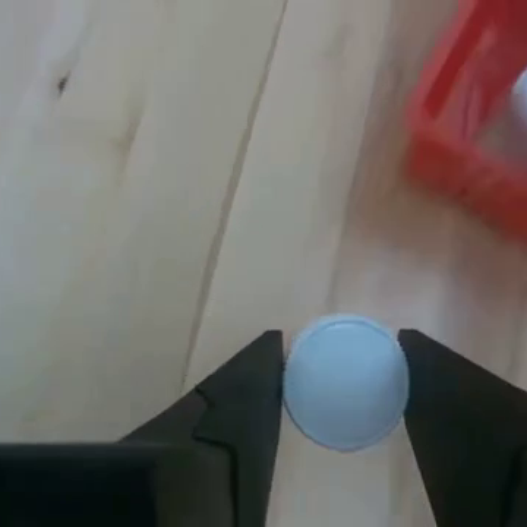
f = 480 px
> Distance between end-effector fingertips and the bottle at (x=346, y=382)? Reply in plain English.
The separation between the fingertips and the bottle at (x=346, y=382) measures 16 millimetres.
